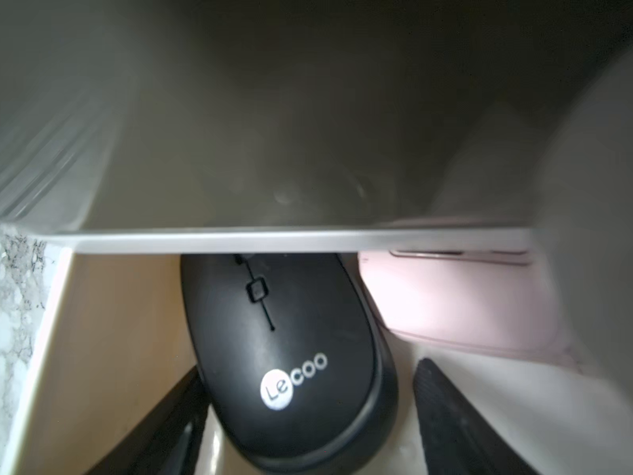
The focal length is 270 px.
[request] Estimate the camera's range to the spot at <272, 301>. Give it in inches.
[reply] 3.9 inches
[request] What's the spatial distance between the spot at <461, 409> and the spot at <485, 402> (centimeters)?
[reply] 2.3 centimeters
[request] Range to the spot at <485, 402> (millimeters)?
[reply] 93 millimeters
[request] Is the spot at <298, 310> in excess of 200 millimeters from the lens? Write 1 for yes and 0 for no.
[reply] 0
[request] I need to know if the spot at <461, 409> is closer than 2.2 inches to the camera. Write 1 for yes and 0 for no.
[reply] 0
